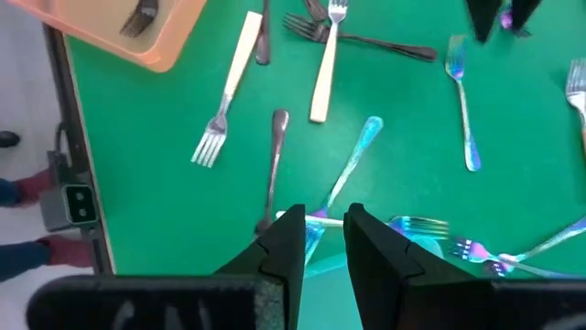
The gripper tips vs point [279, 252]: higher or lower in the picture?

higher

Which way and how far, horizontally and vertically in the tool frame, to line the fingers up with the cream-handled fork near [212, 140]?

left 11.1 cm, down 4.2 cm

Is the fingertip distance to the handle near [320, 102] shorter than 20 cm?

no

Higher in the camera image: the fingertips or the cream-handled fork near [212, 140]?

the cream-handled fork near [212, 140]

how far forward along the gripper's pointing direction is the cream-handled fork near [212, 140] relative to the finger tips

around 25.5 cm

